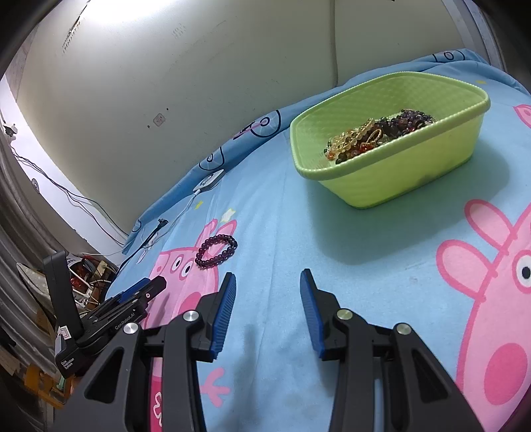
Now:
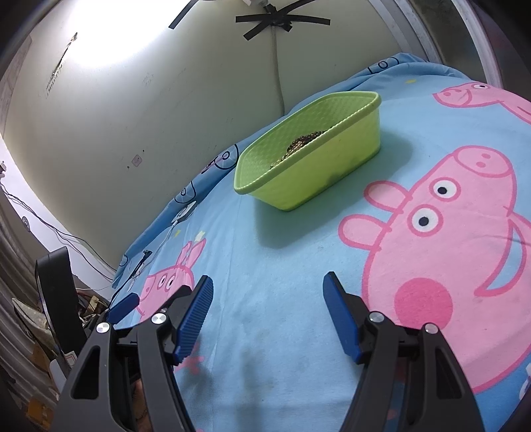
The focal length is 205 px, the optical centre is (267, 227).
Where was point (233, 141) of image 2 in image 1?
[275, 106]
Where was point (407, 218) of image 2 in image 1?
[511, 263]
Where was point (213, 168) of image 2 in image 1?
[248, 135]
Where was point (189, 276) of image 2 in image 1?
[211, 268]
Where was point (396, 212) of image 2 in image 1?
[502, 252]
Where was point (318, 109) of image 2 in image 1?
[390, 86]
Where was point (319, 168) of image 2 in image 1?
[419, 164]
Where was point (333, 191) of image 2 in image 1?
[423, 196]
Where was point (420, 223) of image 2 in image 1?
[523, 275]
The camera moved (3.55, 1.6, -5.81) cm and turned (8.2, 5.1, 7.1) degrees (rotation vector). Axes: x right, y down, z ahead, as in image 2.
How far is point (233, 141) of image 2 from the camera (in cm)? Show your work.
In image 1: (275, 106)
Lens distortion: too large to triangulate
Depth ~ 44.4 cm
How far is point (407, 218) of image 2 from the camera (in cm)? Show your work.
In image 1: (511, 263)
Lens distortion: too large to triangulate
Depth ~ 11.1 cm
